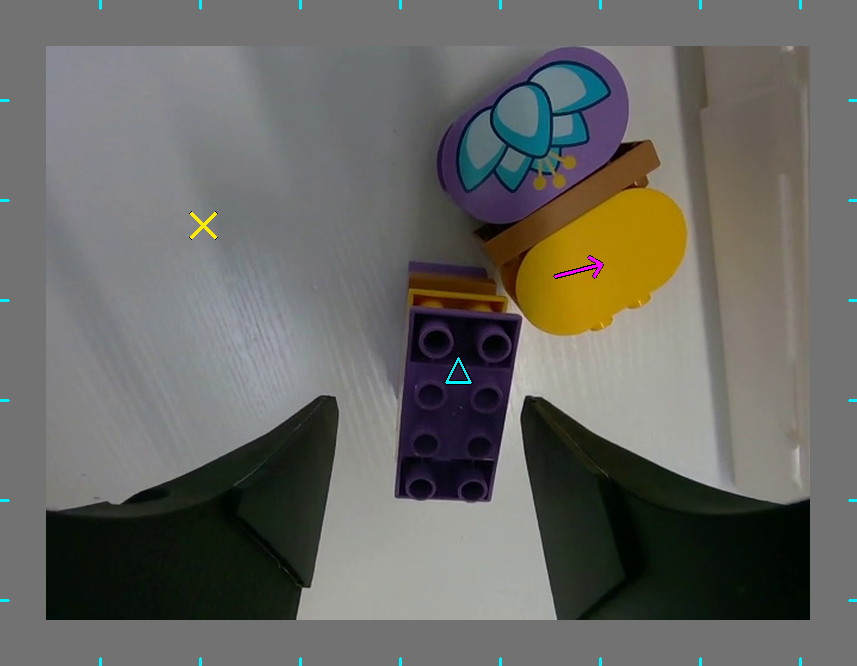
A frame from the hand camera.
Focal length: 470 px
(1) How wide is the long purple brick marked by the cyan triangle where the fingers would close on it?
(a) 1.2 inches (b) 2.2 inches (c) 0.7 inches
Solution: (a)
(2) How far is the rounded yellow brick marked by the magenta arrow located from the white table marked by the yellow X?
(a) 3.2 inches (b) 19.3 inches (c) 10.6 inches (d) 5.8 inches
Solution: (d)
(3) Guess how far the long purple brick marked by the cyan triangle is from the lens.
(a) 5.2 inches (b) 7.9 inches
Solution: (a)
